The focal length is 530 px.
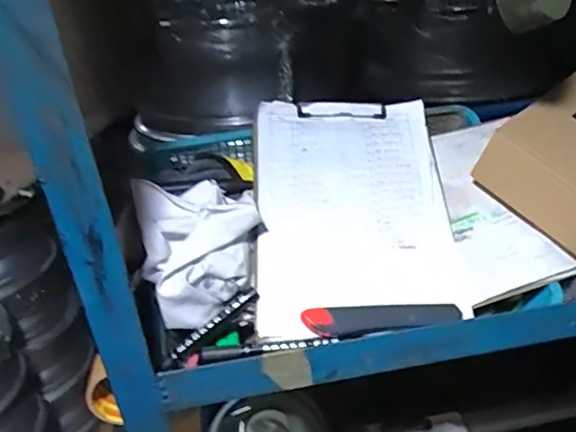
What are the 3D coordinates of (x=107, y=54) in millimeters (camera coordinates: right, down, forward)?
(-193, -173, 567)

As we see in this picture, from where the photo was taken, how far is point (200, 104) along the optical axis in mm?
1002

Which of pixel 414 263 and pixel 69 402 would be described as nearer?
pixel 414 263

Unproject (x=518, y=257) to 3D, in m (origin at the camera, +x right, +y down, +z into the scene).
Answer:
(0.259, 0.047, 0.596)

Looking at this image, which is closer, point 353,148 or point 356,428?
point 353,148

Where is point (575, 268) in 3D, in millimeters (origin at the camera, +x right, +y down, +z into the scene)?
(318, 58, 587)

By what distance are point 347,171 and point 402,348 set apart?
0.217 meters

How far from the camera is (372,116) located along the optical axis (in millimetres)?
687

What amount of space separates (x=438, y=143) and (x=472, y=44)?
0.734 m

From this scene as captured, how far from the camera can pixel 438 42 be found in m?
1.325

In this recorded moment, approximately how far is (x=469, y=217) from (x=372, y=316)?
0.186 metres

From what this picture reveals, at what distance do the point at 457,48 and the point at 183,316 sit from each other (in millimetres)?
1050

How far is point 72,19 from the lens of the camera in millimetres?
450

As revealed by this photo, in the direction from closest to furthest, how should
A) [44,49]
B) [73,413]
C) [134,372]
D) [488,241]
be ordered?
[44,49], [134,372], [488,241], [73,413]

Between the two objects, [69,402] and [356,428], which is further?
[69,402]

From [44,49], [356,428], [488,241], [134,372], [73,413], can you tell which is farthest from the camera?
[73,413]

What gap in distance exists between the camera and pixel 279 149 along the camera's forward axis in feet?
2.081

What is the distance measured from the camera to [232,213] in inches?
21.81

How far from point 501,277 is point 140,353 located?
1.279 feet

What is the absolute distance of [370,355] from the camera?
53.2cm

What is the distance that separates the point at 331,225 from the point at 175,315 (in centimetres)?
19.6

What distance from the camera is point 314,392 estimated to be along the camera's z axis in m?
1.041

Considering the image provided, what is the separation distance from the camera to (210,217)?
56.0 centimetres
